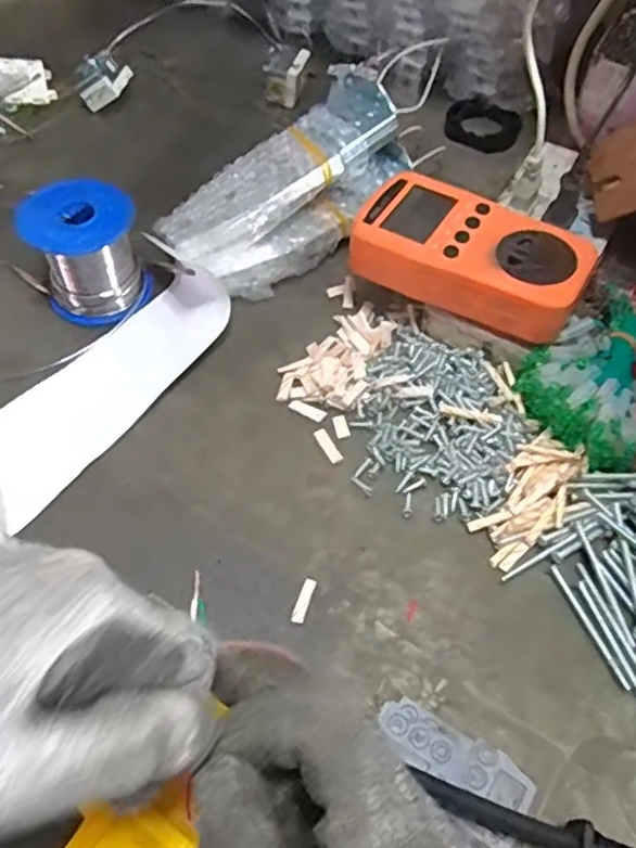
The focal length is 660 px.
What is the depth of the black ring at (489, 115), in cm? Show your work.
Edge pixels: (447, 111), (517, 139)
Actual size ≈ 6.1 cm
Apparent size = √((517 - 447)² + (139 - 111)²) = 75 px
Depth = focal length · actual size / apparent size = 660 · 6.1 / 75 = 53.7 cm
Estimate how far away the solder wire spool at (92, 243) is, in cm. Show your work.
Edge pixels: (55, 182), (122, 319)
Actual size ≈ 9.2 cm
Apparent size = √((122 - 55)² + (319 - 182)²) = 153 px
Depth = focal length · actual size / apparent size = 660 · 9.2 / 153 = 39.7 cm
